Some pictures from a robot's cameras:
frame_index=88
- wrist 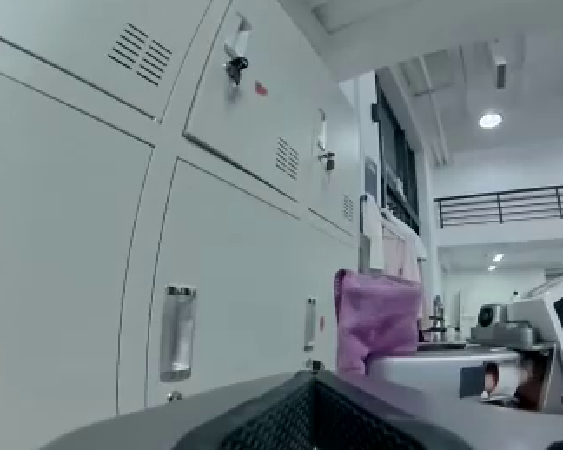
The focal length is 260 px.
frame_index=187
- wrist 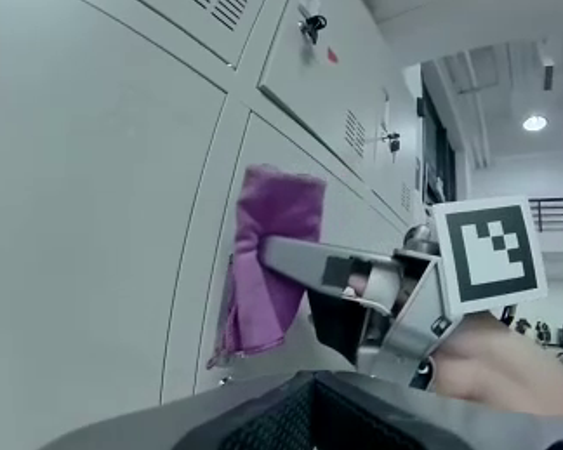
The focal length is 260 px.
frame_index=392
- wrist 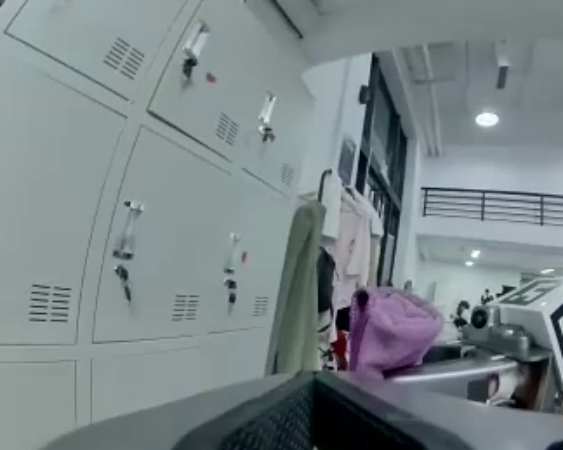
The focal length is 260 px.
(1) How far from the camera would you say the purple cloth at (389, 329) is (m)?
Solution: Around 0.14m.
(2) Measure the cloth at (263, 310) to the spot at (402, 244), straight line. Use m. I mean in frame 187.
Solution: Around 0.53m, point to point.
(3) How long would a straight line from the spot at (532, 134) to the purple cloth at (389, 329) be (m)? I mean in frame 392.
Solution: Around 7.41m, point to point.
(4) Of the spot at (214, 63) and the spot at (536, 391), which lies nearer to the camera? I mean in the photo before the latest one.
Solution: That's the spot at (536, 391).
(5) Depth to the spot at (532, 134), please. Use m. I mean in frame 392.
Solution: 4.36m.
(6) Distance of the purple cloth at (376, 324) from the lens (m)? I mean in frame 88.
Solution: 0.15m.
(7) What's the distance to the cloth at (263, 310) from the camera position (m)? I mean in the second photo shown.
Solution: It's 0.19m away.
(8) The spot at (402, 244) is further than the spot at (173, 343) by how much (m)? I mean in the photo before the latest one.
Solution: 0.42m.
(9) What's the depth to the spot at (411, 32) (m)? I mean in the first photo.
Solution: The depth is 1.23m.
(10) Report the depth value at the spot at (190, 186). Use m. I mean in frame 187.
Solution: I'd say 0.22m.
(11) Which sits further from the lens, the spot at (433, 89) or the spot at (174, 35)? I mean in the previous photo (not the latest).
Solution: The spot at (433, 89), by depth.
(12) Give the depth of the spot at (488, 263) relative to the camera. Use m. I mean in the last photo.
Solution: I'd say 5.69m.
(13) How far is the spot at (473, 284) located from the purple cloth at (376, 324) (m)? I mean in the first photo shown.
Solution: 7.64m
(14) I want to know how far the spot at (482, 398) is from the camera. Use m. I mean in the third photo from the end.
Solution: About 0.12m.
